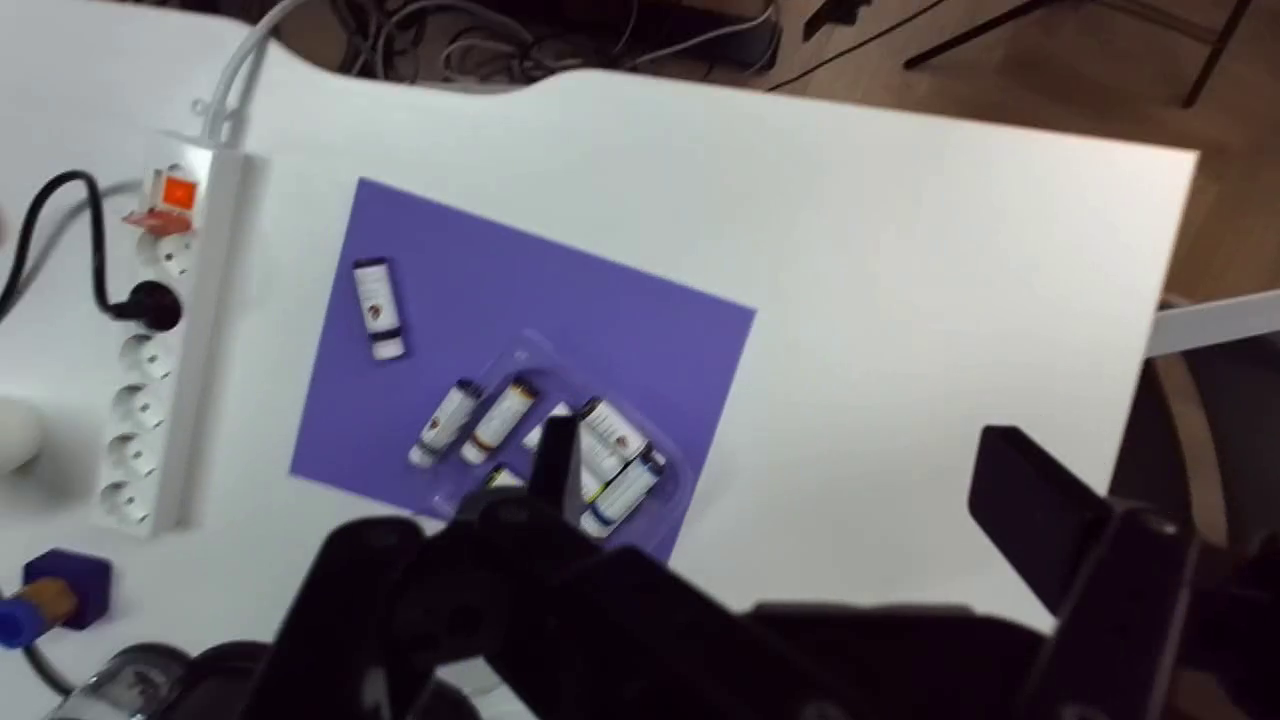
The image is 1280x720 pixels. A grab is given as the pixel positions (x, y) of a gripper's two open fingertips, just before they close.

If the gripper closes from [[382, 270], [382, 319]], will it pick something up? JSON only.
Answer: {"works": false, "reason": "too_narrow"}

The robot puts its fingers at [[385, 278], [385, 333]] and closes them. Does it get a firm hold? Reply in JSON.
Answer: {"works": false, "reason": "too_narrow"}

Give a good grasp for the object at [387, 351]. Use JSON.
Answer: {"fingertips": [[358, 311], [412, 300]]}

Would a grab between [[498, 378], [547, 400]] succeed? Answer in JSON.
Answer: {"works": true}

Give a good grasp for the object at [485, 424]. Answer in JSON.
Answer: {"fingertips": [[490, 369], [520, 451]]}

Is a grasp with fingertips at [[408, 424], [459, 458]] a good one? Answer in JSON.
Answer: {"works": true}

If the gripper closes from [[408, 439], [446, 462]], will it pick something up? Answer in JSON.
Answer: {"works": true}

